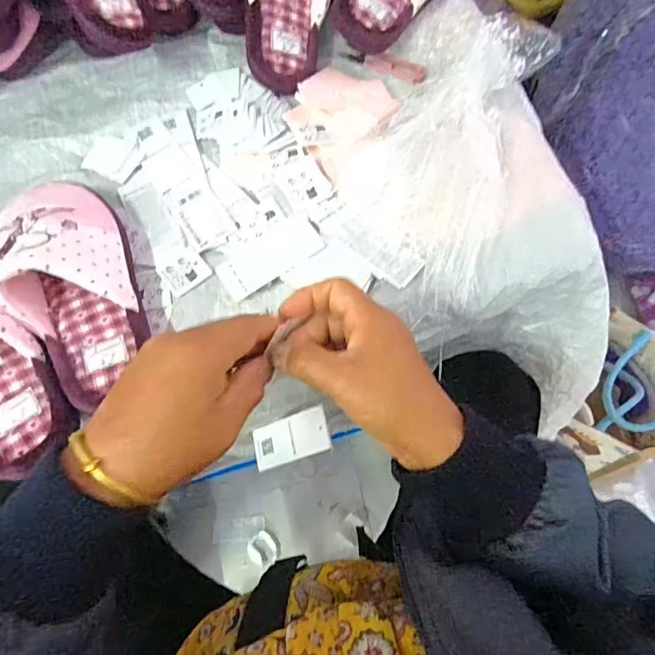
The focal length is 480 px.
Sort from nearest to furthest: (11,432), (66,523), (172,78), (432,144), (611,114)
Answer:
(66,523)
(11,432)
(432,144)
(172,78)
(611,114)

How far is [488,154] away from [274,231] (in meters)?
0.208

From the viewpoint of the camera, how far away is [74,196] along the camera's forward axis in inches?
17.67

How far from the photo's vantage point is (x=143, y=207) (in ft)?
1.566

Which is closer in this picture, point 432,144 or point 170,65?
point 432,144

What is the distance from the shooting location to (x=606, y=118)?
79.0 centimetres

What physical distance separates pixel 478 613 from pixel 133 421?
0.659 ft

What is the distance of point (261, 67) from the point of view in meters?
0.492

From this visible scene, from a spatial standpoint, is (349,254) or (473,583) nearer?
(473,583)

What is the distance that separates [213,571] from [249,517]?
0.105 meters

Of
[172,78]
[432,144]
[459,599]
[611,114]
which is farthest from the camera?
[611,114]

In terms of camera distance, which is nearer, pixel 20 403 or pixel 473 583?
pixel 473 583

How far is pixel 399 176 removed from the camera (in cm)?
44.1

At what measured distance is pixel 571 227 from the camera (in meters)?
0.440

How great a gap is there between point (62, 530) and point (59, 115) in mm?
464

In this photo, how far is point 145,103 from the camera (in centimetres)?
53.0

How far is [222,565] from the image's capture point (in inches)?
32.60

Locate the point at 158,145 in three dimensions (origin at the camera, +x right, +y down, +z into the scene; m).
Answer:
(-0.179, -0.193, 0.504)

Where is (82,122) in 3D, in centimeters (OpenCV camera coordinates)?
(-27.1, -22.6, 52.6)

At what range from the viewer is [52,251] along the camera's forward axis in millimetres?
381

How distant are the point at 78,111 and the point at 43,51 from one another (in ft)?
0.269

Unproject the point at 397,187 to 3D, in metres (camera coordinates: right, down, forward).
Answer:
(0.065, -0.129, 0.441)

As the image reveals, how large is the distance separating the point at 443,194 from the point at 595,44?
0.586 metres
